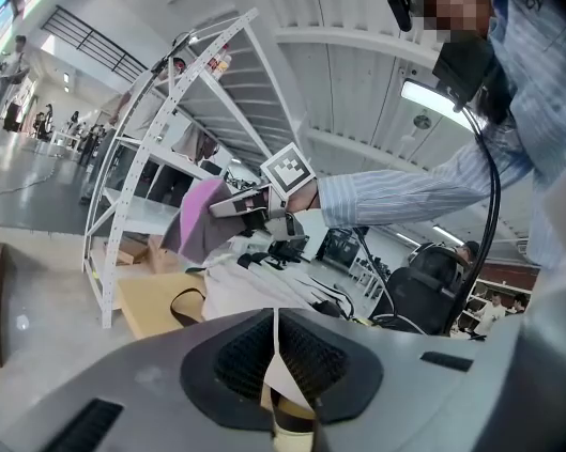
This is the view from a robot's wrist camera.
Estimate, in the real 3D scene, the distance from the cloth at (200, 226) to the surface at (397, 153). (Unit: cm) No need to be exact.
Approx. 306 centimetres

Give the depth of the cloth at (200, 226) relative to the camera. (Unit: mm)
Approx. 279 millimetres

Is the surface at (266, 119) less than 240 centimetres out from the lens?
Yep

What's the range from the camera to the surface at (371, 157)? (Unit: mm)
Approx. 2635 millimetres

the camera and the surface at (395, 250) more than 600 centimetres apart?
Nope

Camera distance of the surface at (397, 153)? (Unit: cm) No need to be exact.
Approx. 225 centimetres

